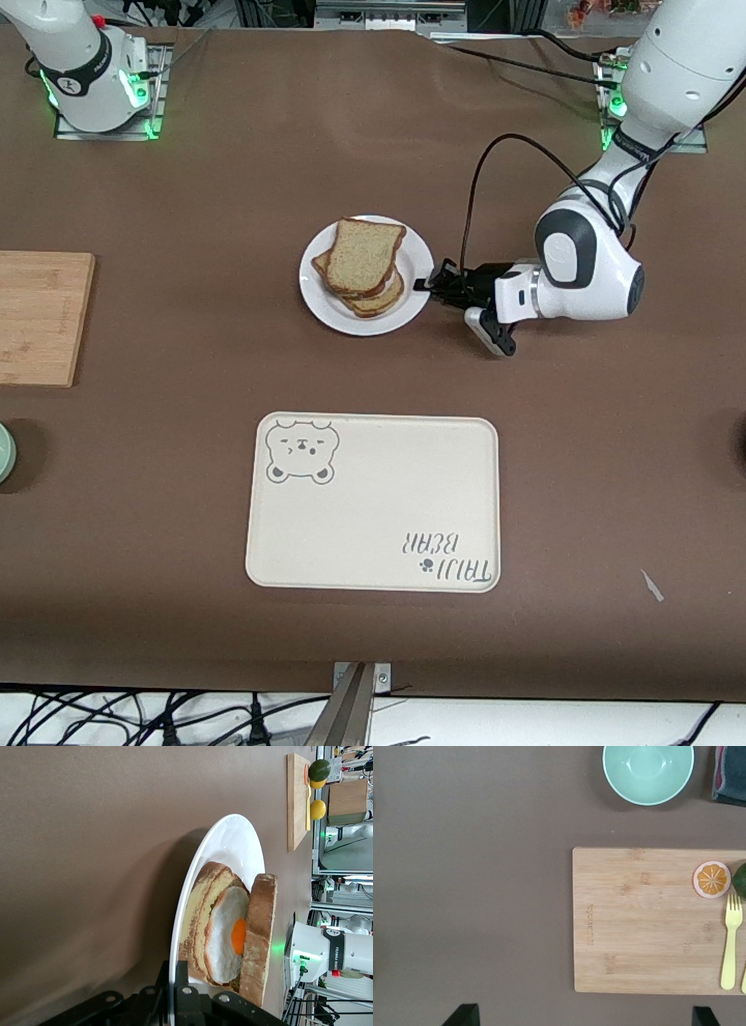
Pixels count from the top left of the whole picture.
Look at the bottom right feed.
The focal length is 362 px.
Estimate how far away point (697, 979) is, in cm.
58.5
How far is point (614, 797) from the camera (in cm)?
53.6
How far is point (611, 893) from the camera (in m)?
0.555
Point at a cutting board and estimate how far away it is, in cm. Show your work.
Pixel: (639, 929)
Edge pixels: (679, 995), (682, 850)
Span in pixels = √((682 - 679)² + (995 - 850)²) = 145 px
True span ≈ 23.8 cm
Distance from the camera = focal length × true span / span in pixels = 362 × 23.8 / 145 = 59.4 cm
